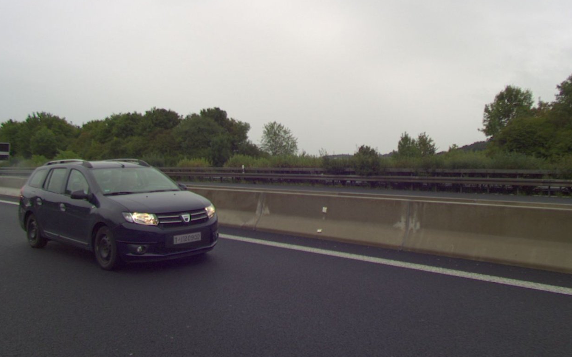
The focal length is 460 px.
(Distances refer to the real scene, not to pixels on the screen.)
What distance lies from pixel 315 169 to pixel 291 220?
68.0 ft

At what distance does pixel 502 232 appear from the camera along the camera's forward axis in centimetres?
663

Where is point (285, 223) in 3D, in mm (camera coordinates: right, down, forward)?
(1, 868, 9347)

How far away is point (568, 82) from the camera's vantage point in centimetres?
4214

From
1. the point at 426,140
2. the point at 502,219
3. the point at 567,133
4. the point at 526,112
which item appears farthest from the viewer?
the point at 426,140

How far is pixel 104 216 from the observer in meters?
7.03

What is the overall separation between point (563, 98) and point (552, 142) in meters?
4.62

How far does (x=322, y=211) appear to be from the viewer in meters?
8.92

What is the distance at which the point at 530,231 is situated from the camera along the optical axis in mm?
6475

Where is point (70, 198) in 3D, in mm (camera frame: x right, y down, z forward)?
(-3334, 290, 7259)

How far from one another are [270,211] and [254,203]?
510 millimetres

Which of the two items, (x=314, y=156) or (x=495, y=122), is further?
(x=495, y=122)

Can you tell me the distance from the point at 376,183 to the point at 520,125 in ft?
79.3

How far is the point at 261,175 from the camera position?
33777 millimetres

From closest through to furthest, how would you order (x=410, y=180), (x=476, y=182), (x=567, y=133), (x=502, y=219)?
(x=502, y=219) → (x=476, y=182) → (x=410, y=180) → (x=567, y=133)

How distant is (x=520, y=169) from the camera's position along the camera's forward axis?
70.5ft

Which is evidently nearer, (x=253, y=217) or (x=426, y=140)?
(x=253, y=217)

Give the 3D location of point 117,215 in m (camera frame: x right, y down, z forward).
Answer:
(-2.53, 0.54, 7.05)

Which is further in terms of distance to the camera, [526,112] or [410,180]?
[526,112]

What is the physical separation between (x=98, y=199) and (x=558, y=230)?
22.0 ft

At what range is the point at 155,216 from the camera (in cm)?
768

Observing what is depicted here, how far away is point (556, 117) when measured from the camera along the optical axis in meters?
44.3

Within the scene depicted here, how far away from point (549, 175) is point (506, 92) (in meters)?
36.0
